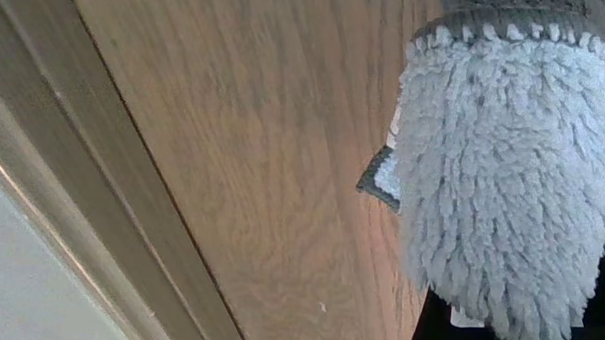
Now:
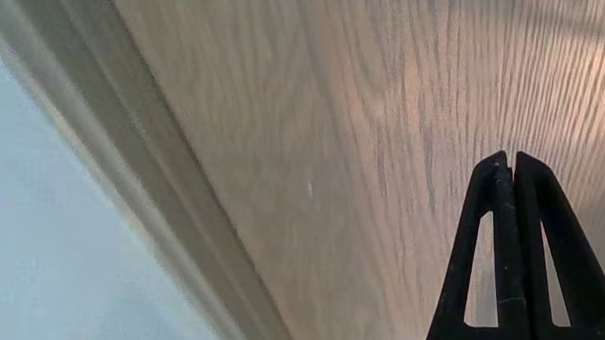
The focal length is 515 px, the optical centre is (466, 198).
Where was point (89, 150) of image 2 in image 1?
[104, 287]
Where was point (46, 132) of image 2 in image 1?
[63, 277]
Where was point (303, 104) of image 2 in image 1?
[326, 239]
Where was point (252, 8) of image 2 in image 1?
[285, 159]
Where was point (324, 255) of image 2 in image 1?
out of view
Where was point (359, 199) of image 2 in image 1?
[372, 320]
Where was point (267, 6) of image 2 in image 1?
[301, 159]
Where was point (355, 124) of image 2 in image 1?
[376, 261]
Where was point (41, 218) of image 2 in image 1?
out of view
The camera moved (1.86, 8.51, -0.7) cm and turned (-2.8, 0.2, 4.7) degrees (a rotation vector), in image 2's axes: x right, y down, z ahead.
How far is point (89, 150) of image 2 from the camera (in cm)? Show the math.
In image 1: (104, 287)
Lens distortion: small
Corrected for the turn = (104, 287) rotated by (2.8, -0.2, -4.7) degrees = (112, 291)
Parallax in y = 291 − 150 = 141 px
Pixels from centre = 291 − 198 = 93 px
Depth = (focal length × move down − pixels from centre × move ahead) / parallax = (515 × 8.51 − 93 × (-0.7)) / 141 = (4382.65 − (-65.1)) / 141 = 4447.75 / 141 = 31.5 cm
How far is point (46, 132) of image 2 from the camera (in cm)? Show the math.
In image 1: (63, 277)
Lens distortion: small
Corrected for the turn = (63, 277) rotated by (2.8, -0.2, -4.7) degrees = (70, 284)
Parallax in y = 284 − 132 = 152 px
Pixels from centre = 284 − 198 = 86 px
Depth = (focal length × move down − pixels from centre × move ahead) / parallax = (515 × 8.51 − 86 × (-0.7)) / 152 = (4382.65 − (-60.2)) / 152 = 4442.85 / 152 = 29.2 cm
